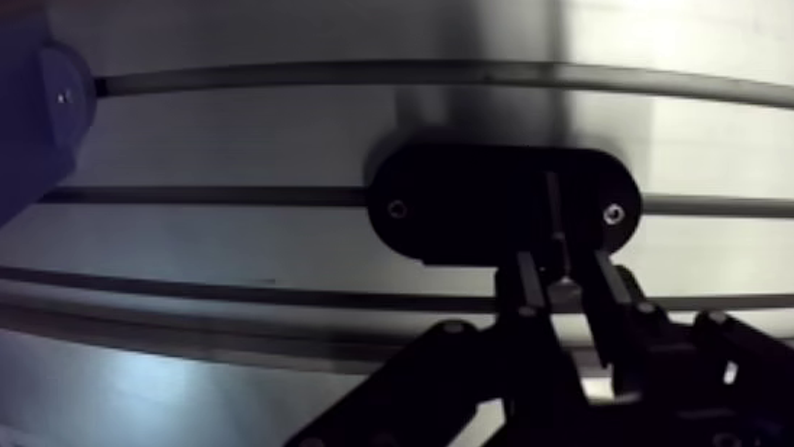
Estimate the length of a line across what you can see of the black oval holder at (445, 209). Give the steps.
Actual size ≈ 10.4 cm
Edges: (367, 202), (640, 209)
Size in the image = √((640 − 367)² + (209 − 202)²) = 273 px
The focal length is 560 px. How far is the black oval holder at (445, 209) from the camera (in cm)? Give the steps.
Distance = focal length × actual size ÷ size in the image = 560 × 10.4 ÷ 273 = 21.3 cm
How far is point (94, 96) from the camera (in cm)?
19.3
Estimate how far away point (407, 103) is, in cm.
19.8
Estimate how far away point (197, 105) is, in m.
0.20
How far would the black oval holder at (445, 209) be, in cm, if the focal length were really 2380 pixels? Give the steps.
Distance = focal length × actual size ÷ size in the image = 2380 × 10.4 ÷ 273 = 90.7 cm
